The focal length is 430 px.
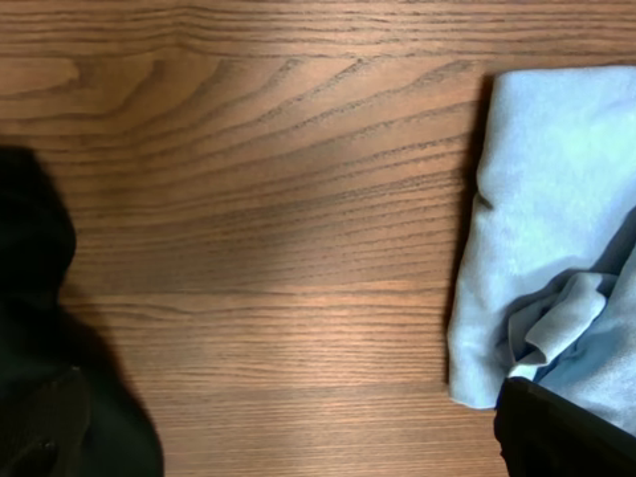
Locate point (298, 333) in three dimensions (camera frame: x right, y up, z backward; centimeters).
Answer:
(-1.2, -5.6, -25.7)

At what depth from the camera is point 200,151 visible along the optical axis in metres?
0.213

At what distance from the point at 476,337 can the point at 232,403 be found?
15.5 centimetres

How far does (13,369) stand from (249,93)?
0.602ft

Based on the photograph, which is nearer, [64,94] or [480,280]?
[64,94]

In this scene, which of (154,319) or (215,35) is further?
(154,319)

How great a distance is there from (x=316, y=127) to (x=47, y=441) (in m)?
0.174

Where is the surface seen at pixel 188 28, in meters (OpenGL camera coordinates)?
(-0.059, 0.096, -0.193)

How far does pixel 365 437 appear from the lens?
0.293 m

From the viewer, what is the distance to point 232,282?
241 millimetres

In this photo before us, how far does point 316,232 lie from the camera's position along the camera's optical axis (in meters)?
0.236

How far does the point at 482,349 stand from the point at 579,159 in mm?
117

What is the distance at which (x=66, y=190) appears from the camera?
21.1 cm

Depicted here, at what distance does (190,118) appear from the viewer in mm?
207

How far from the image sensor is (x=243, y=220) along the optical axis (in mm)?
228

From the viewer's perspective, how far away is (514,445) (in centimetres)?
9.0

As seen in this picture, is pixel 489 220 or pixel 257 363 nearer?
pixel 489 220

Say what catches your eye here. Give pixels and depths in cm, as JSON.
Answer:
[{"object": "shirt", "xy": [586, 227], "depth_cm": 22.9}]
